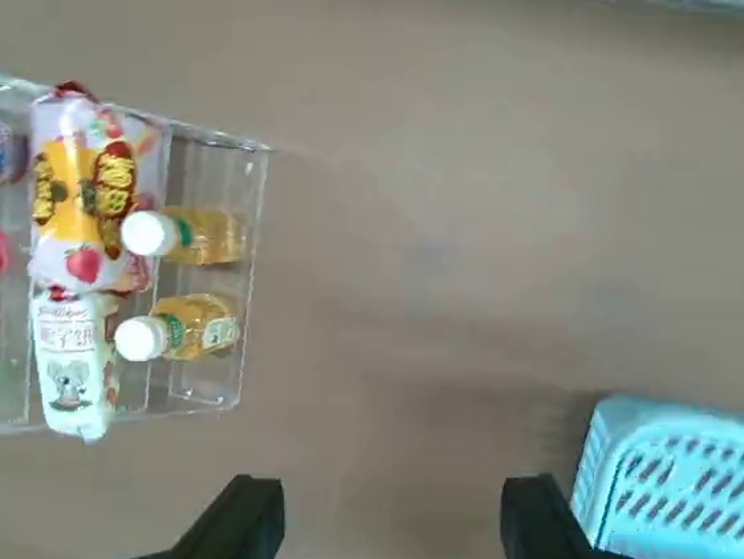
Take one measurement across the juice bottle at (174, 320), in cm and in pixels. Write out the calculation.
Actual size: about 6.5 cm
Edge pixels: (172, 298), (179, 359)
Size in pixels = sqrt((179 - 172)^2 + (359 - 298)^2) = 61 px
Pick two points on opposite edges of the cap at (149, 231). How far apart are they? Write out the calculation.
Actual size: about 3.8 cm
Edge pixels: (149, 211), (149, 255)
Size in pixels = 255 - 211 = 44 px
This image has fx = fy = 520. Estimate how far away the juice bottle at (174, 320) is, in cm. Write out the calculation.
Depth = focal length * actual size / size in pixels = 520 * 6.5 / 61 = 55.4 cm
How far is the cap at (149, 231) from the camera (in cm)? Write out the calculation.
Depth = focal length * actual size / size in pixels = 520 * 3.8 / 44 = 44.9 cm
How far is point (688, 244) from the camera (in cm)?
57.4
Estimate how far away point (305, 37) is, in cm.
56.5
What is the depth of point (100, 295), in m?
0.474
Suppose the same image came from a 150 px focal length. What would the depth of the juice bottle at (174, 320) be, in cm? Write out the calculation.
Depth = focal length * actual size / size in pixels = 150 * 6.5 / 61 = 16.0 cm
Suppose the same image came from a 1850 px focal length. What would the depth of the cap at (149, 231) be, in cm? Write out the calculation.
Depth = focal length * actual size / size in pixels = 1850 * 3.8 / 44 = 159.8 cm
